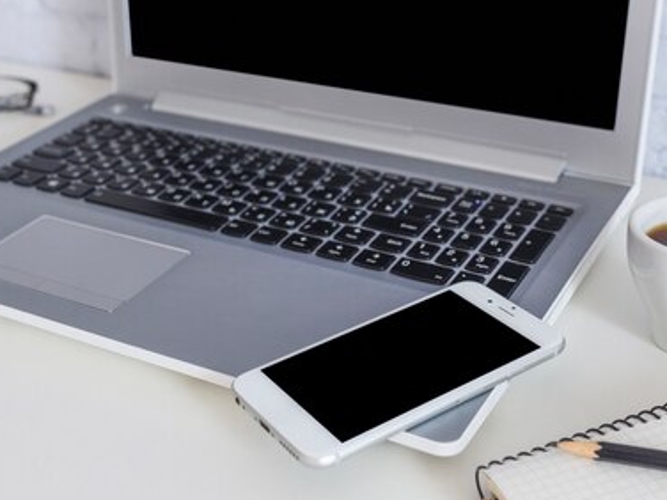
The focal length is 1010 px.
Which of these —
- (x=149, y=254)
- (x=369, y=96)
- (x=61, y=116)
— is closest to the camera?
(x=149, y=254)

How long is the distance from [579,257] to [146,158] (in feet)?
1.10

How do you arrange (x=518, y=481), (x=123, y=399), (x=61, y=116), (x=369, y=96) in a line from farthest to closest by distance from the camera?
(x=61, y=116) > (x=369, y=96) > (x=123, y=399) > (x=518, y=481)

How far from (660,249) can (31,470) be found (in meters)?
0.33

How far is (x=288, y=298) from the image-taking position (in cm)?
59

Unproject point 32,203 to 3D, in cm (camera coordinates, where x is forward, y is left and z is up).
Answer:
(71, 21, 3)

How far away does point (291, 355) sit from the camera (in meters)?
0.52

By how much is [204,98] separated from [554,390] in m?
0.42

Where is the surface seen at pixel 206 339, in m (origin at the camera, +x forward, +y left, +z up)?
(0.55, 0.07, -0.05)

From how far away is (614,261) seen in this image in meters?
0.67

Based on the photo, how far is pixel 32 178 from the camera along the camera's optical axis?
74 cm

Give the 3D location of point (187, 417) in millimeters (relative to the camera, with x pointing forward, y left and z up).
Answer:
(526, 76, -87)

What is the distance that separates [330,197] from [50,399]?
25 centimetres

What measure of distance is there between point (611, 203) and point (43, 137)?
17.7 inches

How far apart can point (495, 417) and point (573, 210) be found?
0.65 feet

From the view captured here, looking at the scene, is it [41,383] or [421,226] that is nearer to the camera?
[41,383]

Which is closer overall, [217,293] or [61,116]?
[217,293]

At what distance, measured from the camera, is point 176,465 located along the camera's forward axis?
1.61 feet

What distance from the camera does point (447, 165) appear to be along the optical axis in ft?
2.41

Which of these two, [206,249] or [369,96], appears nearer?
[206,249]

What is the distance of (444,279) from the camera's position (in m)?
0.59

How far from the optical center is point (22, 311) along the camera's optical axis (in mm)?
579

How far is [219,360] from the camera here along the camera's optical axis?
1.75ft
